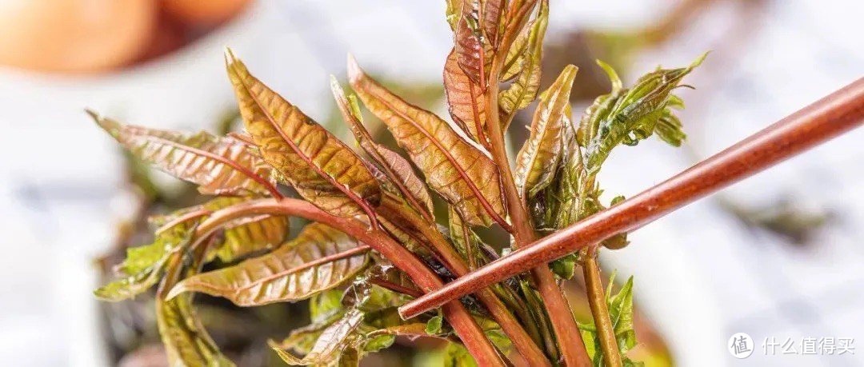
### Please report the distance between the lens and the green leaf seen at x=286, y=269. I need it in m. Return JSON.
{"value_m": 0.256}

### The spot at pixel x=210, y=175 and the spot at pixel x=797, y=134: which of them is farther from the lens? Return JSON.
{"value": "spot at pixel x=210, y=175"}

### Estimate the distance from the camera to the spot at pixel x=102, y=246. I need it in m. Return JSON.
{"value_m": 0.364}

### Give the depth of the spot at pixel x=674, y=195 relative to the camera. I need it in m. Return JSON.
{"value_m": 0.224}

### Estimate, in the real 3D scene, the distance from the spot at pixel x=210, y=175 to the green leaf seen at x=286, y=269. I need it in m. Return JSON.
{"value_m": 0.028}

